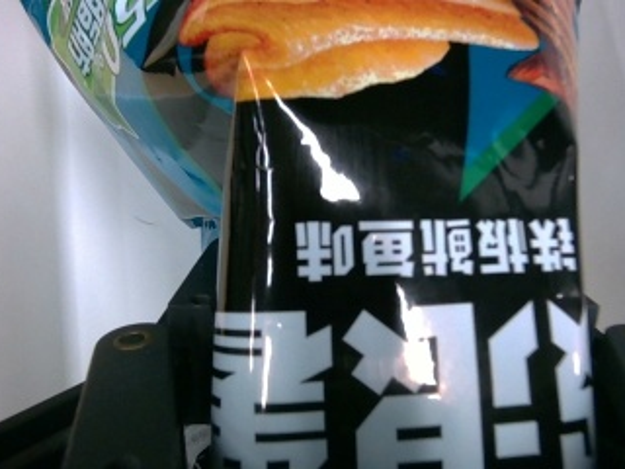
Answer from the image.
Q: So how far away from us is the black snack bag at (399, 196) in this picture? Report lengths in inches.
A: 2.4 in.
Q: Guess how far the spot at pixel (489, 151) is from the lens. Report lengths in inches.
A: 2.4 in.
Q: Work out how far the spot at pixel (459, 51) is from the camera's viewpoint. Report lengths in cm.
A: 6.1 cm.
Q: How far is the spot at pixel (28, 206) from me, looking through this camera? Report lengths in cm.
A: 14.4 cm.
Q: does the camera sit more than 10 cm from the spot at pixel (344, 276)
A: No.
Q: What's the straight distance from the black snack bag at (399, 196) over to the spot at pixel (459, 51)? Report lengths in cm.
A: 2.3 cm.
